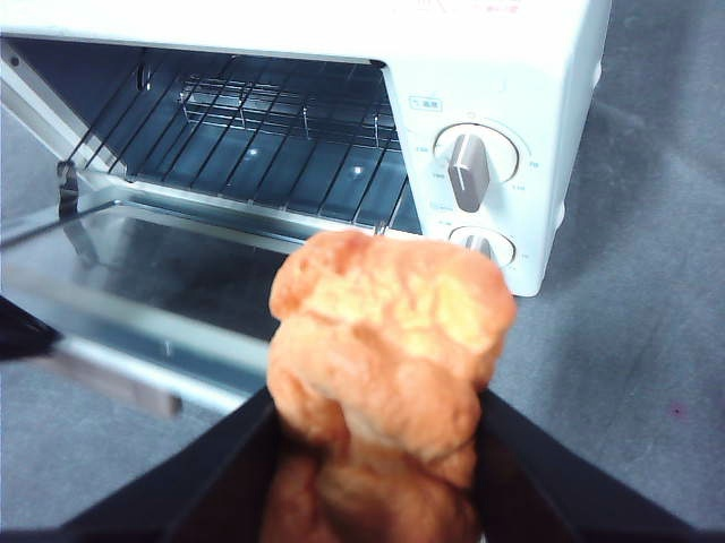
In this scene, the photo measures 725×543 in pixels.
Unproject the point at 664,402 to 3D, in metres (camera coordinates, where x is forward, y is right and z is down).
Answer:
(0.297, 0.169, 0.077)

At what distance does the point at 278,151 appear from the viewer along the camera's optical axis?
45.3 centimetres

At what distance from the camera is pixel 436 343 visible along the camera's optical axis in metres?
0.095

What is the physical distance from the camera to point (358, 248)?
0.104 m

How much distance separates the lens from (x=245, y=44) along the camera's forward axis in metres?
0.211

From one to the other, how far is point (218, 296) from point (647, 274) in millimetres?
307

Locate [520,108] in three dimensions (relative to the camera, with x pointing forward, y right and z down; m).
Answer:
(0.188, 0.054, -0.059)

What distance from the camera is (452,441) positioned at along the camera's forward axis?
91 millimetres

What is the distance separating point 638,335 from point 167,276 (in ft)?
1.147

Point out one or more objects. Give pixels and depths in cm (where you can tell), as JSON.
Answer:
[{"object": "bread", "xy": [392, 327], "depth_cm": 9.6}, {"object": "oven", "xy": [500, 68], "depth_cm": 17.7}, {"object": "wire rack", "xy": [273, 137]}]

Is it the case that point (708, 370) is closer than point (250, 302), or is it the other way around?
point (708, 370)

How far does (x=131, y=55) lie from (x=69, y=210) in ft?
0.546

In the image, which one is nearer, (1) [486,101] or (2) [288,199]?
(1) [486,101]

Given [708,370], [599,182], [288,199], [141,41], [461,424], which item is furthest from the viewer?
[288,199]

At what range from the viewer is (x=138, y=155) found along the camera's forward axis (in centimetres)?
42.6

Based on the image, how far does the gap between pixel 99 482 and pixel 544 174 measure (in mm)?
341

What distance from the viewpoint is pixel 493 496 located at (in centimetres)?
9.6

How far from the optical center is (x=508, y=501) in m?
0.088
